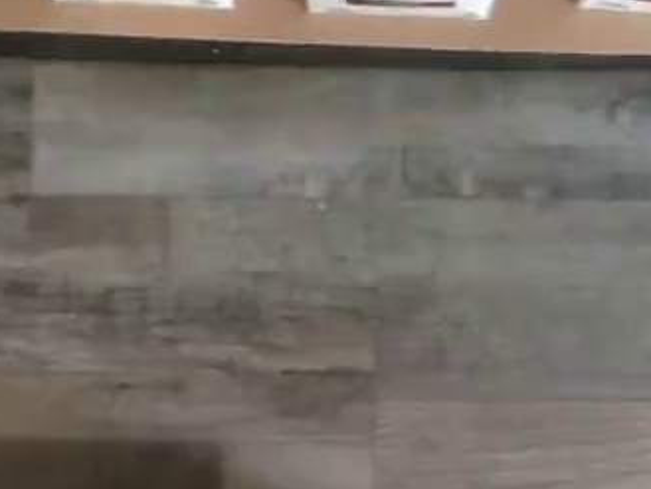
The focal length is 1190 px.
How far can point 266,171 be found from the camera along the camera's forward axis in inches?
33.81

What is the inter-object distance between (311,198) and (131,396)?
0.19 meters

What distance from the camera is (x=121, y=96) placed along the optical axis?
0.87m

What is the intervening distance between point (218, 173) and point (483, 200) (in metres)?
0.19

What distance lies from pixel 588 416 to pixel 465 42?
0.28 metres

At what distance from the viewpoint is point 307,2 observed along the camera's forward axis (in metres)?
0.77

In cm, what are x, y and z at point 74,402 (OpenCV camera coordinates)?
(-17.6, 11.1, 84.5)

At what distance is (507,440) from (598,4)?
0.30 metres

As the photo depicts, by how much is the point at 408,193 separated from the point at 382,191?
0.02 m

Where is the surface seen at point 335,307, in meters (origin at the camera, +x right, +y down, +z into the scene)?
(0.007, 0.045, 0.846)

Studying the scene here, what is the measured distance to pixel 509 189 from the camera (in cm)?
85.3

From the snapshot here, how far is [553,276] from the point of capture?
0.84 m

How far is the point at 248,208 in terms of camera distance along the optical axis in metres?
0.86

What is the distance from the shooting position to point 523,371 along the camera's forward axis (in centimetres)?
83.8

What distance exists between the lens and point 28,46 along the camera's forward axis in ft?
2.78

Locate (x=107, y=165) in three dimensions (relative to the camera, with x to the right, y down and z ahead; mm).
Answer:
(-155, -56, 862)

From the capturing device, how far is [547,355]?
839 millimetres

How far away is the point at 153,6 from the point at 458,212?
25.3cm
